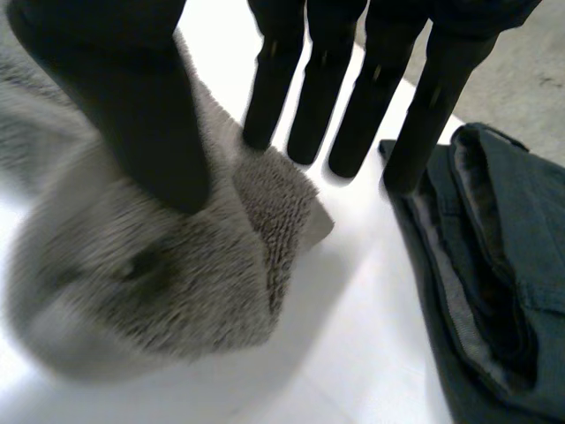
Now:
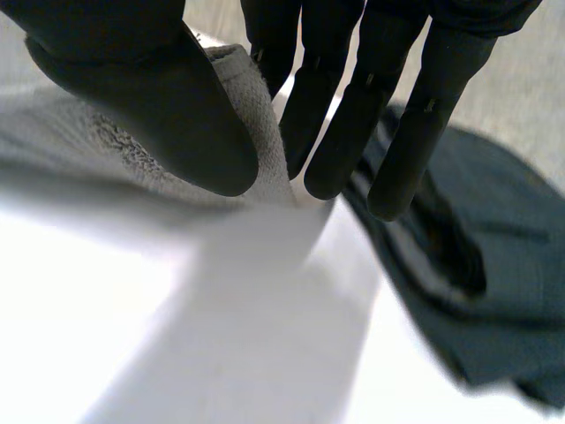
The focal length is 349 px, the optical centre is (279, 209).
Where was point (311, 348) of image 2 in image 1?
[330, 399]
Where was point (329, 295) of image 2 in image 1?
[360, 339]
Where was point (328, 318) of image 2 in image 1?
[354, 366]
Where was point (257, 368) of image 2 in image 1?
[273, 415]
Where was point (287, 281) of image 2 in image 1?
[320, 317]
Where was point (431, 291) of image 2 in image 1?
[468, 359]
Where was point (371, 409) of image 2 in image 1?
out of view
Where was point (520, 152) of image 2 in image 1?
out of view
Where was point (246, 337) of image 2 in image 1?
[269, 378]
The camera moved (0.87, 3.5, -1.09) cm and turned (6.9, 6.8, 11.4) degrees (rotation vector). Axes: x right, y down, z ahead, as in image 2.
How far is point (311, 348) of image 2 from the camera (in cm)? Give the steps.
Same point in image 1: (330, 399)
Lens distortion: small
With the camera's turn undone = (330, 399) rotated by (-6.9, -6.8, -11.4) degrees = (334, 442)
Parallax in y = 442 − 348 = 94 px
Pixels from centre = 442 − 209 = 233 px
Depth = (focal length × move down − pixels from centre × move ahead) / parallax = (349 × 3.5 − 233 × (-1.09)) / 94 = (1221.5 − (-253.97)) / 94 = 1475.47 / 94 = 15.7 cm
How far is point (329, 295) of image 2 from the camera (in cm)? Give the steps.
Same point in image 1: (360, 339)
Lens distortion: small
With the camera's turn undone = (360, 339) rotated by (-6.9, -6.8, -11.4) degrees = (349, 370)
Parallax in y = 370 − 295 = 75 px
Pixels from centre = 370 − 209 = 161 px
Depth = (focal length × move down − pixels from centre × move ahead) / parallax = (349 × 3.5 − 161 × (-1.09)) / 75 = (1221.5 − (-175.49)) / 75 = 1396.99 / 75 = 18.6 cm
